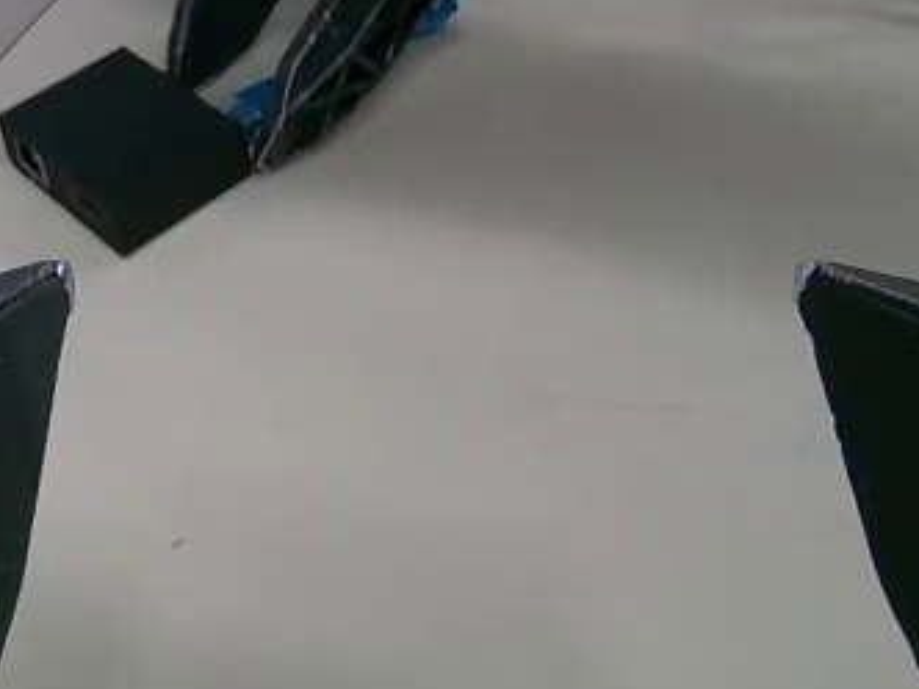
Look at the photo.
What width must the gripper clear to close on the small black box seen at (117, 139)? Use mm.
46 mm
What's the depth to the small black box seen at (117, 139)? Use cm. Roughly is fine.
28 cm
